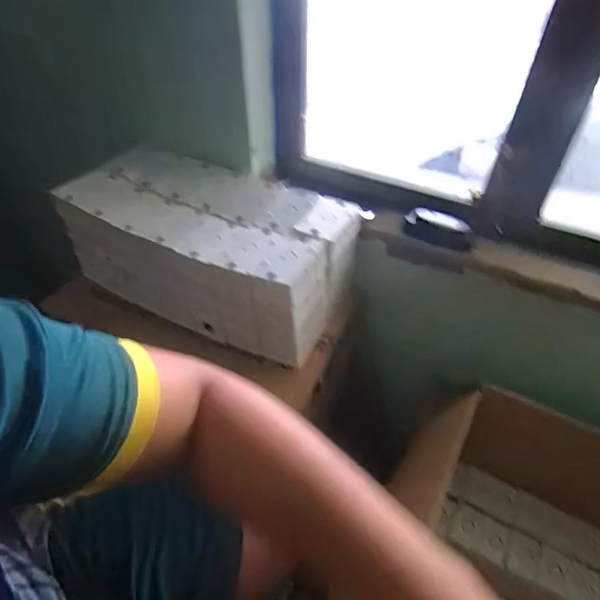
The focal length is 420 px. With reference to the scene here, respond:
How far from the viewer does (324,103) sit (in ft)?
3.62

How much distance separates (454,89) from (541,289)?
743 millimetres

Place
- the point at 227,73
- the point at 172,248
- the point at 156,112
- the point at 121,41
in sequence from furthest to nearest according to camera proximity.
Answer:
1. the point at 172,248
2. the point at 156,112
3. the point at 227,73
4. the point at 121,41

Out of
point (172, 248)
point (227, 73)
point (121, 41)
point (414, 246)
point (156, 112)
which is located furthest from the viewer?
point (414, 246)

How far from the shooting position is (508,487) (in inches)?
25.81

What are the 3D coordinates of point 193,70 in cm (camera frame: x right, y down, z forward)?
(-11.3, -24.4, 44.7)

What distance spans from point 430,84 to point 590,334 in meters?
0.80

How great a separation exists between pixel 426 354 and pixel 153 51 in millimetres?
569

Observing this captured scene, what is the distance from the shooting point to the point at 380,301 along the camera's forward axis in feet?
2.27

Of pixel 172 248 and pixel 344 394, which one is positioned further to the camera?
pixel 344 394

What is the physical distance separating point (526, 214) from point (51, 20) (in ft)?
2.11

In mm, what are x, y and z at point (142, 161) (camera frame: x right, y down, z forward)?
(-285, -253, 766)

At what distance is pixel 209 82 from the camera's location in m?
0.47

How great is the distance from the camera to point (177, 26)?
375 mm

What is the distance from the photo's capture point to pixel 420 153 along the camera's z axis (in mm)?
1270

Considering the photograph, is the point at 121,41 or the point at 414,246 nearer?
the point at 121,41

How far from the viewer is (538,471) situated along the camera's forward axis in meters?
0.64

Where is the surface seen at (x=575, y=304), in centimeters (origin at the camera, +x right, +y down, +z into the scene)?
(39.4, 0.7, 58.7)

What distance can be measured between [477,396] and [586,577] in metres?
0.30

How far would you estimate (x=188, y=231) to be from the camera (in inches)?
24.25

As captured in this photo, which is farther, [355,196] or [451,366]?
[355,196]

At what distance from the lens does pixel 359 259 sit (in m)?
0.69

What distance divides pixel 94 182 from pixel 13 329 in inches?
22.03
